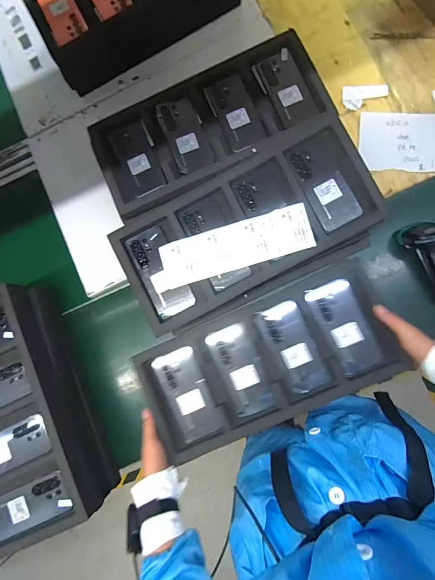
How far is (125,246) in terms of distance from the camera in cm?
59.3

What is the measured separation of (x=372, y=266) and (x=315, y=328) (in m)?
0.224

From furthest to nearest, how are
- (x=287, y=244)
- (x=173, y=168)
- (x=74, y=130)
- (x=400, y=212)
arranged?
(x=74, y=130)
(x=400, y=212)
(x=173, y=168)
(x=287, y=244)

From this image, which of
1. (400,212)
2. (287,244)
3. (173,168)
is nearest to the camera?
(287,244)

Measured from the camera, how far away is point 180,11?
0.754 m

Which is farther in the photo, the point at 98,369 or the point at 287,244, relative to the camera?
the point at 98,369

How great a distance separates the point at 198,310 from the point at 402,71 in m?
0.753

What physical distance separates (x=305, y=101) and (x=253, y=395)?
1.957 feet

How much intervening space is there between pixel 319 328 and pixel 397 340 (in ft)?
0.431

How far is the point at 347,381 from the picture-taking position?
567mm

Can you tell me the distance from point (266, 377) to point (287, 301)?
0.152 metres

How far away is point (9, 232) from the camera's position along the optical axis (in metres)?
1.011

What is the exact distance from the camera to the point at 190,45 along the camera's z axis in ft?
2.628

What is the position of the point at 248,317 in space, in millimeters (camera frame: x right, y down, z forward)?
(61, 54, 609)

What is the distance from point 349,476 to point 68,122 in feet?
3.253

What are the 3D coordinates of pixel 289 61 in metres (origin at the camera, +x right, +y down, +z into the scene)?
(0.150, -0.476, 0.645)

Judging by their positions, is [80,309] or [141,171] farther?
[80,309]

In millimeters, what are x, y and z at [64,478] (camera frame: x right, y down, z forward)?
(-288, 355, 582)

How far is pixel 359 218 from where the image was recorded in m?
0.574

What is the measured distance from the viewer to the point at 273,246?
568 mm

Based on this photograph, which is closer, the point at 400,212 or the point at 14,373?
the point at 14,373

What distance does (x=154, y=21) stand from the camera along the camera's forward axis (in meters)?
0.752

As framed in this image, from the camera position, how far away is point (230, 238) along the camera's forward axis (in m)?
0.573
